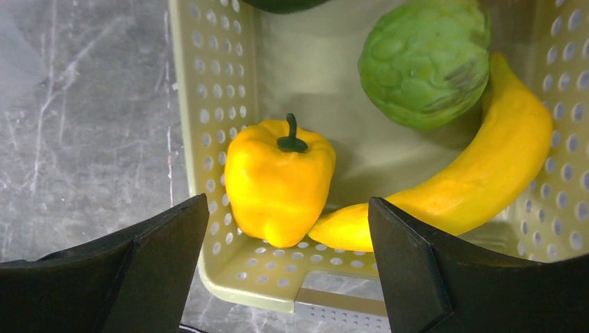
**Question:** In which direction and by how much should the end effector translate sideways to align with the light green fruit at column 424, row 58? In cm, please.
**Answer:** 6.4 centimeters to the right

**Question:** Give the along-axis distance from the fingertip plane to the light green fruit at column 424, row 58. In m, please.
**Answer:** ~0.048 meters

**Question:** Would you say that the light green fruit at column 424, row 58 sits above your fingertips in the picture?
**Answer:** yes

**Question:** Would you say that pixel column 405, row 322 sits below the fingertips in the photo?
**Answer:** yes

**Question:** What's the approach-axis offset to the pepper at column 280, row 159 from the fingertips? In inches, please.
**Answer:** ~1.3 inches

